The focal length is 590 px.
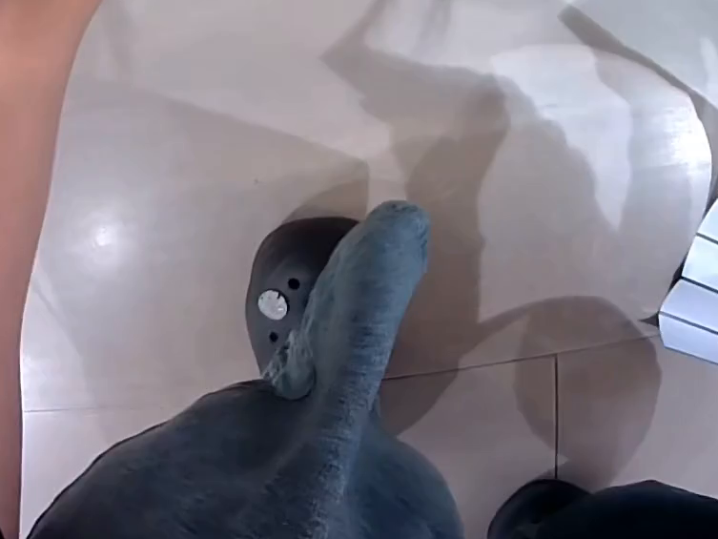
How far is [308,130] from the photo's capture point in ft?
1.40

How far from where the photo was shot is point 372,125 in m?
0.42

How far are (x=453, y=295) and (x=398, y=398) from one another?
0.12 meters

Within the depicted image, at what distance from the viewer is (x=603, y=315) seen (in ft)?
1.56

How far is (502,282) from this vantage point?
47.2cm

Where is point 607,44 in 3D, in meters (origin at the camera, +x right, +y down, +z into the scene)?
(0.188, -0.165, 0.384)

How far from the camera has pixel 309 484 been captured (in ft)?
0.44

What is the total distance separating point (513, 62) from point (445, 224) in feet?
0.45

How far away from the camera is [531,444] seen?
54.6 cm

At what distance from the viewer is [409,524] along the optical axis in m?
0.17

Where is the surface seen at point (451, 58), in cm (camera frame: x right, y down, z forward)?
(6.9, -15.0, 39.9)

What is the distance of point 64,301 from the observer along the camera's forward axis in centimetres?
51.8

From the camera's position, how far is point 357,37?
397 millimetres

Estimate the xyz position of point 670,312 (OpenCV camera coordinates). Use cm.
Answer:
(27.7, 3.5, 46.6)
